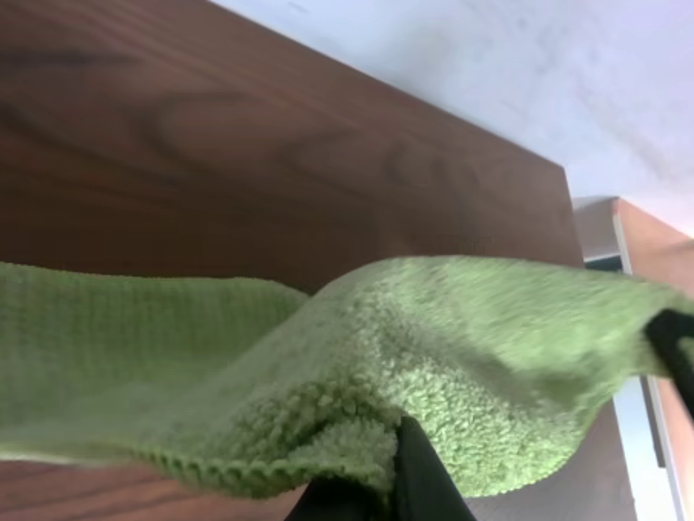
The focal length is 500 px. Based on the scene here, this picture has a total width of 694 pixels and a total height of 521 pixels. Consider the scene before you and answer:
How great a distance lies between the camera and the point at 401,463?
0.238ft

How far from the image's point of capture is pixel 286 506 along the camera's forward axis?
31.8 centimetres

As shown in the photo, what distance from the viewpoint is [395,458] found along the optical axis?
0.08 metres

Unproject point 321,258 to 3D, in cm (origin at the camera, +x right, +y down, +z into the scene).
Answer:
(-1.9, -0.1, 39.0)

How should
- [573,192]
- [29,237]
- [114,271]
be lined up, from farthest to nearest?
[573,192]
[114,271]
[29,237]

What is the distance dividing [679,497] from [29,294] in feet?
4.11

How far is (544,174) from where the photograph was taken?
821mm

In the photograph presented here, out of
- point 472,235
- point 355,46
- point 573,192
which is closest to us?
point 355,46

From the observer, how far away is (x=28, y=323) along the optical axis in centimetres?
23.0

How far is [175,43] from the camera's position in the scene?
33.4cm

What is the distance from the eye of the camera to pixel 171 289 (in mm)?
279

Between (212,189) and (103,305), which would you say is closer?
(103,305)

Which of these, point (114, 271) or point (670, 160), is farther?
point (670, 160)

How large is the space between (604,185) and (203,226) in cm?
95.9

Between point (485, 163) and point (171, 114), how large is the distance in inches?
17.69

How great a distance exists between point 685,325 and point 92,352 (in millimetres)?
279

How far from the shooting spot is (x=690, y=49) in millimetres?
549

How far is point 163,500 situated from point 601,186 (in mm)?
1038

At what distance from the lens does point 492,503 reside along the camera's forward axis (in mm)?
496

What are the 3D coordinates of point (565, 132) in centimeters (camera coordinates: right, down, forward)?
(32.9, -19.2, 73.0)

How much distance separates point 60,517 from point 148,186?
0.568 feet

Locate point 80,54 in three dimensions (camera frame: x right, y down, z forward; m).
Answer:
(-0.147, -0.114, 0.285)

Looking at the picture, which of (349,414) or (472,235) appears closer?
(349,414)
